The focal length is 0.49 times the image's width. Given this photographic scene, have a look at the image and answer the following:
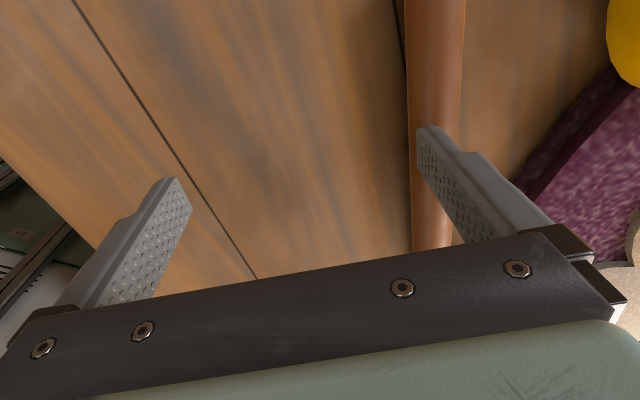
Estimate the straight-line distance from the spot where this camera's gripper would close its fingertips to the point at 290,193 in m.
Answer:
0.062

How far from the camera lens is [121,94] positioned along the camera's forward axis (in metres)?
0.171

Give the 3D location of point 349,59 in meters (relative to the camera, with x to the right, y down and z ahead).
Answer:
(0.015, -0.073, 0.167)

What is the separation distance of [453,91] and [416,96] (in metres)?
0.017

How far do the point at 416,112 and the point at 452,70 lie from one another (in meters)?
0.025

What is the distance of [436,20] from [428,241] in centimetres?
12.9

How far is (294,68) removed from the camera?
0.551ft

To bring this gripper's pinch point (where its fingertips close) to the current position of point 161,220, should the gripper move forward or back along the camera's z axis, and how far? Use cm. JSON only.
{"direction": "back", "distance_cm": 2.1}

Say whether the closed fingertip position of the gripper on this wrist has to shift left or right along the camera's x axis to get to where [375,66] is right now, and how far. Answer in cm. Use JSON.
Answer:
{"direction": "right", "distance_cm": 3.9}

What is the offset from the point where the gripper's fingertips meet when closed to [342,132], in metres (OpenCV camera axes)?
(0.024, -0.026, 0.038)

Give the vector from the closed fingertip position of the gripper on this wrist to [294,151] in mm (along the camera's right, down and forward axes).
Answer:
(-5, -16, 43)

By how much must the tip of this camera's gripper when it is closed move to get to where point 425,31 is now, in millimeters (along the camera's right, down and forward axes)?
(56, -60, -12)

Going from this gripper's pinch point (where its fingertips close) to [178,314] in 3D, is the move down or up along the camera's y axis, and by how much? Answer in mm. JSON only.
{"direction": "down", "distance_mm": 36}

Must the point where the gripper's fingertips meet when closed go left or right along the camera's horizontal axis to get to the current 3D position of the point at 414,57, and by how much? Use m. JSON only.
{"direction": "right", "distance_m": 0.054}

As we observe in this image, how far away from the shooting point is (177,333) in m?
0.060

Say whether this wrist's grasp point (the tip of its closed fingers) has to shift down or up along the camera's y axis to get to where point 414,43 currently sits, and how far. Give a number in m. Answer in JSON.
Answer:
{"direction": "up", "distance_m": 0.057}

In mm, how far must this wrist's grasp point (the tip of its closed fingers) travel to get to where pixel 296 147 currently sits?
45

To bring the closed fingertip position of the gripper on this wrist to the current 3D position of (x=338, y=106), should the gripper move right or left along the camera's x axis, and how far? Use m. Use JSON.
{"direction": "right", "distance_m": 0.021}

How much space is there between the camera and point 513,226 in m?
0.083

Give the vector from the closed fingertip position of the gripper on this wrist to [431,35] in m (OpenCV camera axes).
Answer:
(0.059, -0.058, -0.012)
